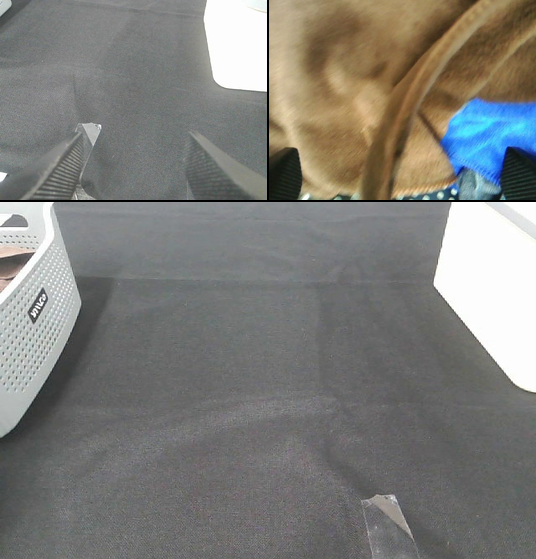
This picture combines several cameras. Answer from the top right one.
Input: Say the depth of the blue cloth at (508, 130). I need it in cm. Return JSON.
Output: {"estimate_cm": 17.0}
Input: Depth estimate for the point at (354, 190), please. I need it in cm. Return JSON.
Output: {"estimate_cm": 17.8}
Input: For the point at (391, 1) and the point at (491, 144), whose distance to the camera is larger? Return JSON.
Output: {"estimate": "point at (491, 144)"}
